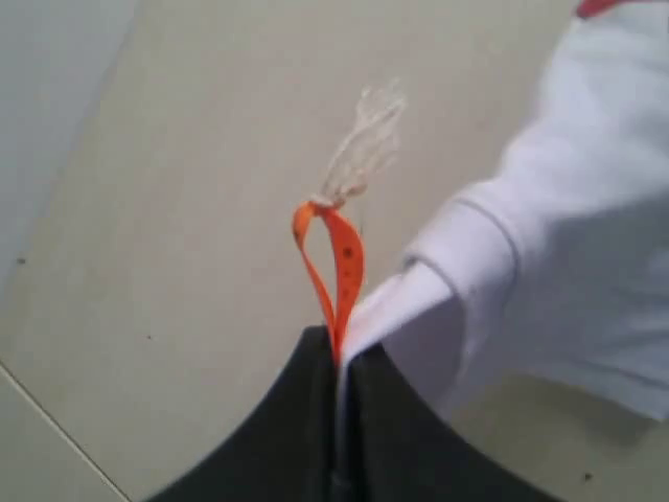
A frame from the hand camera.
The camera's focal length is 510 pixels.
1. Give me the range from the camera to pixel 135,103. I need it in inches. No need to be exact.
Somewhere near 22 in.
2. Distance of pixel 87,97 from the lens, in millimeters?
559 mm.
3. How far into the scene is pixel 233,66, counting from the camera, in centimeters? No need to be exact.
Roughly 51 cm from the viewpoint.
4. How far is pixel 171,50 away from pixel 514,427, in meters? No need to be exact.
Roughly 0.48 m in a straight line.
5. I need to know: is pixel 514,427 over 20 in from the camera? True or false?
False
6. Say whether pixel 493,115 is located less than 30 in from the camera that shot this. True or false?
True
